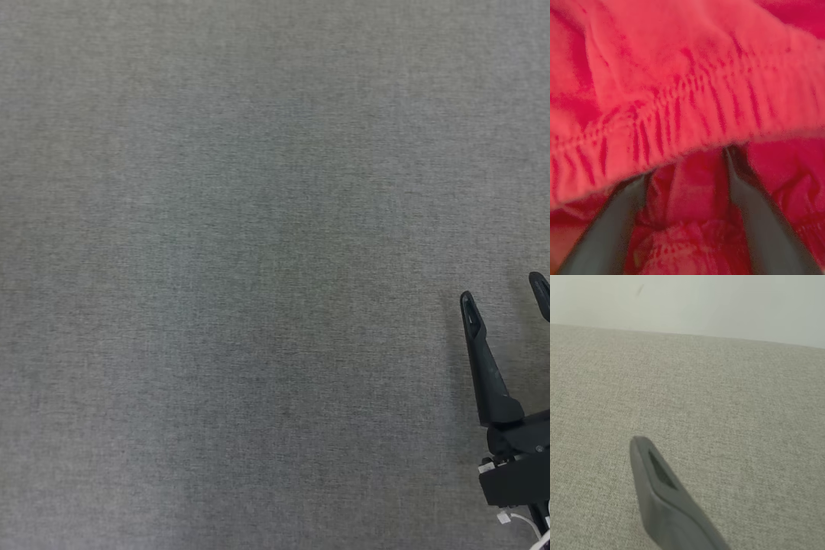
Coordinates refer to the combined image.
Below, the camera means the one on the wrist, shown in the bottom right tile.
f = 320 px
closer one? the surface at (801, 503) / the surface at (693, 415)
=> the surface at (801, 503)
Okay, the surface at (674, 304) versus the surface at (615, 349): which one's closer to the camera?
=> the surface at (615, 349)
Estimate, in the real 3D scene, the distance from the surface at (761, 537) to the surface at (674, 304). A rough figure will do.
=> 40cm
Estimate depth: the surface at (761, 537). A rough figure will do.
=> 15cm
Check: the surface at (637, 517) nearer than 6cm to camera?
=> no
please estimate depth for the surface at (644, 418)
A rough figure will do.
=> 20cm
